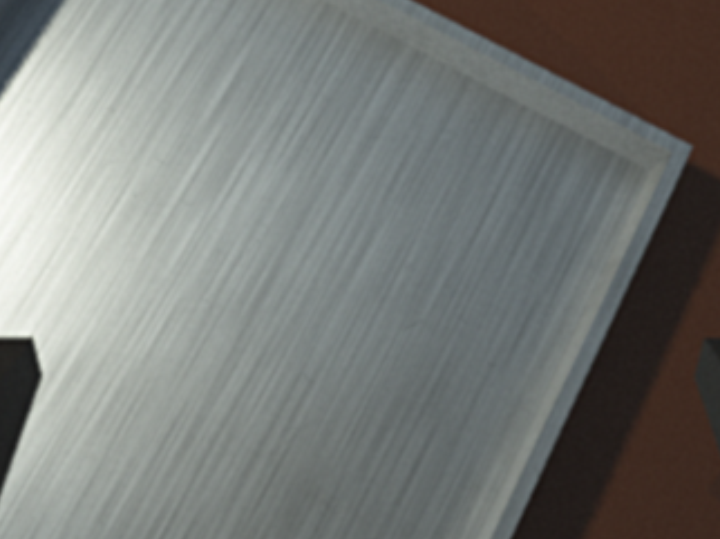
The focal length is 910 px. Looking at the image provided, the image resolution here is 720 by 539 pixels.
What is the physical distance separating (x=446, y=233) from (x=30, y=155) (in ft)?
0.309

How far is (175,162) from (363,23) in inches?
2.16

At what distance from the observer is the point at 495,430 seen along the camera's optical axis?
0.198 metres

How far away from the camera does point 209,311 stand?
7.88 inches

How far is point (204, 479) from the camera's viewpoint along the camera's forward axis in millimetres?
193

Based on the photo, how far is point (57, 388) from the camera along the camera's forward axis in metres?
0.195

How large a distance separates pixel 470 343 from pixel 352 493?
0.136 feet

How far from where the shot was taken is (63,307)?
199 millimetres

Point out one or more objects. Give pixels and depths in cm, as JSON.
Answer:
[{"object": "tray", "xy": [229, 242], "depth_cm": 20.3}]

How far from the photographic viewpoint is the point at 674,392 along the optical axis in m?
0.205

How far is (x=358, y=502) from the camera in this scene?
0.194 metres

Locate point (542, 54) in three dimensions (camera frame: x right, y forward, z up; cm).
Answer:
(4.4, 22.0, 5.2)

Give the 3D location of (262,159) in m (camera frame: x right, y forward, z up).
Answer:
(-0.022, 0.208, 0.025)

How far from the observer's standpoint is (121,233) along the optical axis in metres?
0.203
